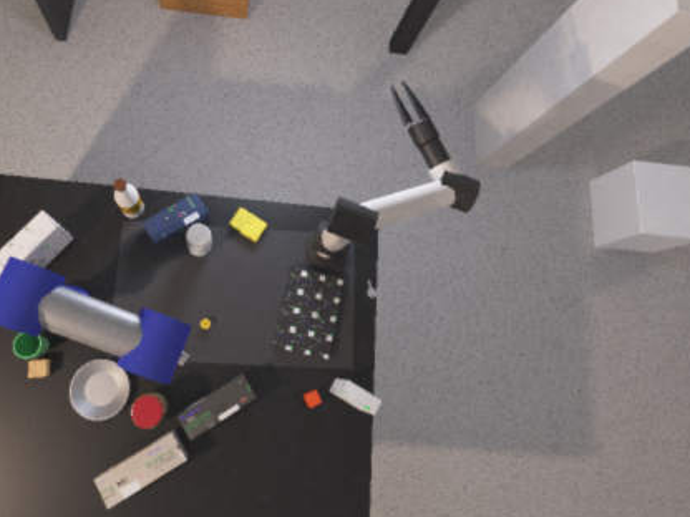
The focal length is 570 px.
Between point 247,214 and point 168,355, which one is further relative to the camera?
point 247,214

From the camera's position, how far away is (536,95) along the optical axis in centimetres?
233.5

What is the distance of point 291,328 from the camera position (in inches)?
62.55

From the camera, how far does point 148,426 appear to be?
4.540ft

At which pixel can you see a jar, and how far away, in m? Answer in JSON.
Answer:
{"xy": [150, 410], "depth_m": 1.391}

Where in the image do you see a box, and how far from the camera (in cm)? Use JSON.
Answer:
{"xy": [140, 469], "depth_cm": 140.1}

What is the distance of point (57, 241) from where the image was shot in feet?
4.700

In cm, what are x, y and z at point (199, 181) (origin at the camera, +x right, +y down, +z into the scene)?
(-67.2, -35.6, 256.3)

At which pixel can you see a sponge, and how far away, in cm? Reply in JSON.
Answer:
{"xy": [247, 224], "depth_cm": 160.7}

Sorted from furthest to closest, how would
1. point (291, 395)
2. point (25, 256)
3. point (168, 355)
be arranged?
point (291, 395), point (25, 256), point (168, 355)

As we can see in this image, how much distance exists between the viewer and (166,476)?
1477 mm

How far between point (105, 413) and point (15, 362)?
0.276m

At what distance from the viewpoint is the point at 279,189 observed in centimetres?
263.8

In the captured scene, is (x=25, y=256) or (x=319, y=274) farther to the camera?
(x=319, y=274)

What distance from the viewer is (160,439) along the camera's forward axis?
1.423m

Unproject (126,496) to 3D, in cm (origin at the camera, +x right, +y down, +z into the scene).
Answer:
(-53.0, 57.7, 138.5)

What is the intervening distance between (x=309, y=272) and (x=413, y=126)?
1.652 ft

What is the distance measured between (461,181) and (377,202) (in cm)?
23.4

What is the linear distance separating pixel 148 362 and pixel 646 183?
246.4 centimetres

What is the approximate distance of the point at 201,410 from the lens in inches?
57.43
